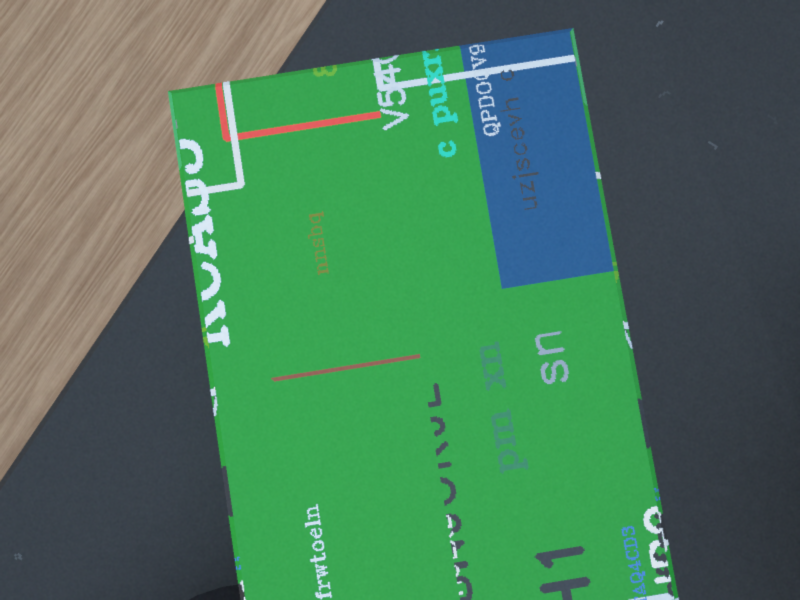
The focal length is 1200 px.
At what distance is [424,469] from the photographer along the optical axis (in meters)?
0.176

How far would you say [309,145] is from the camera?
181 millimetres

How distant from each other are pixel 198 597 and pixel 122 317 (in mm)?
80

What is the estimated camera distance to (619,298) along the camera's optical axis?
17.9 centimetres

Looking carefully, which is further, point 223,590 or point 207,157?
point 223,590

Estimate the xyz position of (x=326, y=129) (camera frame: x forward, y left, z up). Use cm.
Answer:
(18.2, 1.1, 2.6)

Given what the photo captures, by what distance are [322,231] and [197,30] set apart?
42.42 inches

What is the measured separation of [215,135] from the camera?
0.181 m

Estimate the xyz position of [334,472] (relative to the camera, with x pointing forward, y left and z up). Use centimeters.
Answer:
(17.6, 1.0, -2.5)

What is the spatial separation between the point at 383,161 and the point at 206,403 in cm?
17.1

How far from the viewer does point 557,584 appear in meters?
0.174

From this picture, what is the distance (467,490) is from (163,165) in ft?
3.468

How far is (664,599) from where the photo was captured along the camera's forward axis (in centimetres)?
17.4

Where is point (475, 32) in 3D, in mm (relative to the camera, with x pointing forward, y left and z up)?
(349, -22, 78)

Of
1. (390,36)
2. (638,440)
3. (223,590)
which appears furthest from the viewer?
(390,36)

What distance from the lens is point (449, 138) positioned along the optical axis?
18.1cm

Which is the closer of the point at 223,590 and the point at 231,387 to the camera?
the point at 231,387

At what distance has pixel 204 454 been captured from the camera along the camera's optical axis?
334 mm

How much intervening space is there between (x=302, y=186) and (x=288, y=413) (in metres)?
0.034

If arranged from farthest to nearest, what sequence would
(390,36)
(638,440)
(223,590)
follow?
(390,36)
(223,590)
(638,440)

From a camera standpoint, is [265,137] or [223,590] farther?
[223,590]

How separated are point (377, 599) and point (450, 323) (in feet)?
0.136

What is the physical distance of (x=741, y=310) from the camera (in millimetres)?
339
